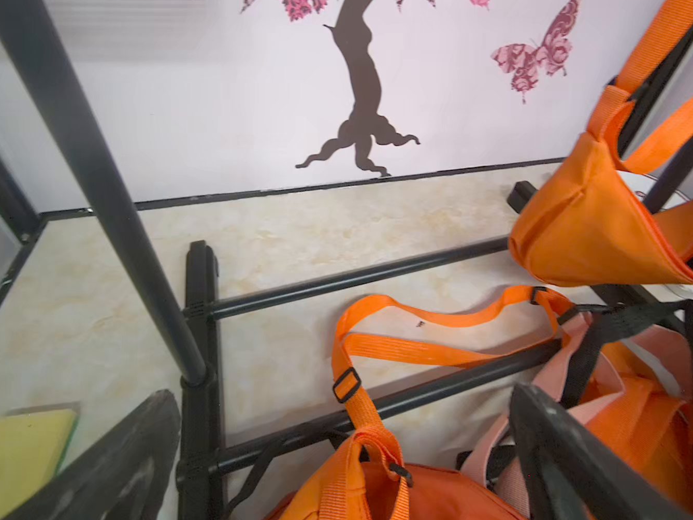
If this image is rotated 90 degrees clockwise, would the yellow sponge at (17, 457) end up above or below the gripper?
Above.
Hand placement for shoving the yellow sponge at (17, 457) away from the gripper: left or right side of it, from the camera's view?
Right.
